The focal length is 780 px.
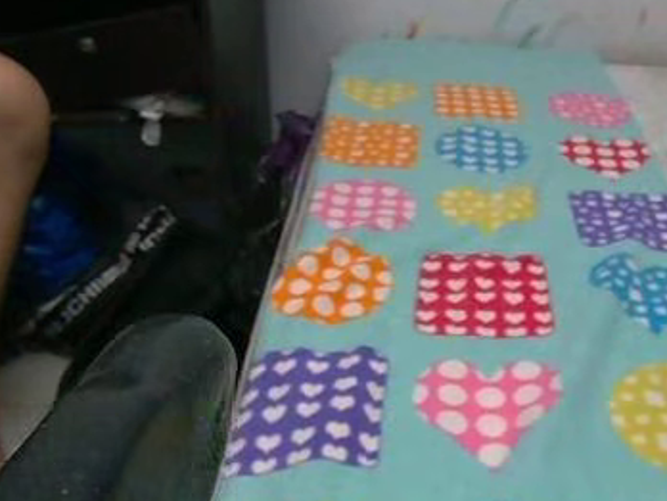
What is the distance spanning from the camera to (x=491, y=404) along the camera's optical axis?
0.639 meters

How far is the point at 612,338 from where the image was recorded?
711 mm

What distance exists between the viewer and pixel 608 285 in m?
0.787

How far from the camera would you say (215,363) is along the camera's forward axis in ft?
0.310

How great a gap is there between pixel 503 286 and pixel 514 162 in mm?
299

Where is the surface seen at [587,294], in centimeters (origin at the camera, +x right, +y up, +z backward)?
(26.1, -4.5, -77.3)

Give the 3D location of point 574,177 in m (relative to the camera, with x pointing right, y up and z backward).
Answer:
(0.317, 0.097, -1.005)

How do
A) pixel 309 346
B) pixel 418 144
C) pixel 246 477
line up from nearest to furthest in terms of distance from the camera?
pixel 246 477
pixel 309 346
pixel 418 144

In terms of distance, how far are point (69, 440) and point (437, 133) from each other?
1061mm

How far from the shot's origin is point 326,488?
556mm

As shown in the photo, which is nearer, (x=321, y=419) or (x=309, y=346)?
(x=321, y=419)

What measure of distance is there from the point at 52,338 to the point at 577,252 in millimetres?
863

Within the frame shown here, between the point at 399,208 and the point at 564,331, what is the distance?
0.909ft

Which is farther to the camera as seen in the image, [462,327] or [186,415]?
[462,327]

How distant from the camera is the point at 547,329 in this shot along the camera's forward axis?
2.378 ft

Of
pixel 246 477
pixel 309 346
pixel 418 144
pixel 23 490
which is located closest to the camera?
pixel 23 490

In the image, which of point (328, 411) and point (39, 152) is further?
point (39, 152)

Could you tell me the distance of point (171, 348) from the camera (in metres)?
0.090

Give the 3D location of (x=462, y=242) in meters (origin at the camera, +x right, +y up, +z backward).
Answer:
(0.145, 0.009, -0.859)

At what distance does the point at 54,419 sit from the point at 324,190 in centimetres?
87.7

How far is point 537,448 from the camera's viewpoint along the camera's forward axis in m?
0.593

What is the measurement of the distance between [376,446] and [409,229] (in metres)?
0.339

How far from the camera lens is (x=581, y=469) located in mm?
574
